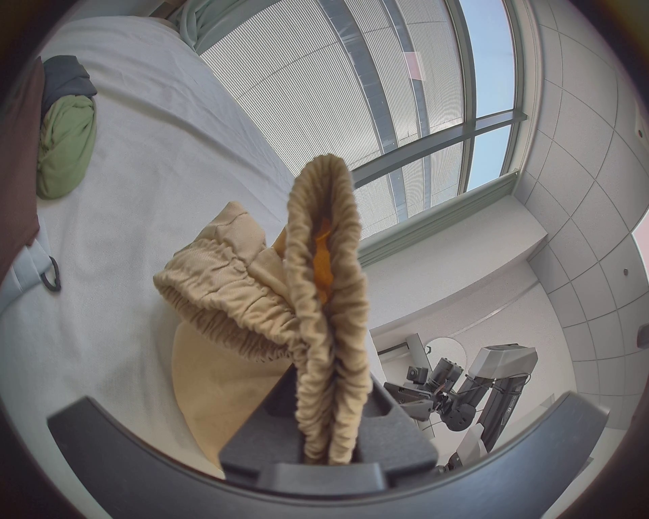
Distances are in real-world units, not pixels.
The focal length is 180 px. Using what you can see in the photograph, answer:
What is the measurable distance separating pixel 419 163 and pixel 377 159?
16.84 inches

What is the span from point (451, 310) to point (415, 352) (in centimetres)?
88.7

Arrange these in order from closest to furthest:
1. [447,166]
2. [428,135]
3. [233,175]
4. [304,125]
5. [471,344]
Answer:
1. [233,175]
2. [304,125]
3. [428,135]
4. [447,166]
5. [471,344]

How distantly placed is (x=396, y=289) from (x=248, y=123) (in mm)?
2052

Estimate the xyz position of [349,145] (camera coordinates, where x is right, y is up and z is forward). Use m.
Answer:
(0.195, 0.856, 1.165)

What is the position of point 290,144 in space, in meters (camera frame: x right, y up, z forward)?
(-0.227, 0.784, 1.051)

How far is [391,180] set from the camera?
4.696 ft

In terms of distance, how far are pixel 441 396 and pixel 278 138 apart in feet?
4.63

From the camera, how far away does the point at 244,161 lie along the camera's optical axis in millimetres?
482

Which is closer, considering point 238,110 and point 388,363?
point 238,110

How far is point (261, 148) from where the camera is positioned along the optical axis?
0.71 meters

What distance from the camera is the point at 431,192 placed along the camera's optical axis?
1.66 meters

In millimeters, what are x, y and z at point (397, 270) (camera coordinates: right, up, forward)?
(897, -133, 2045)

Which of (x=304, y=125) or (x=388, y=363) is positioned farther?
(x=388, y=363)

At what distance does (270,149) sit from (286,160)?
0.964 ft

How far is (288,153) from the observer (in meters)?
1.10

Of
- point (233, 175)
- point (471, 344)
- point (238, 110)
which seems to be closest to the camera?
point (233, 175)

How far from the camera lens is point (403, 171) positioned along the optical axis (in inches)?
54.37

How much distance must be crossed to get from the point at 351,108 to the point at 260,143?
0.69m

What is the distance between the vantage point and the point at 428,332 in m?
2.16

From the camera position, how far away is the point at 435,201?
1772 mm

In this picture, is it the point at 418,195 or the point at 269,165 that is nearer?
the point at 269,165

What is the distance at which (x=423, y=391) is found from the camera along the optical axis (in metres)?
0.22
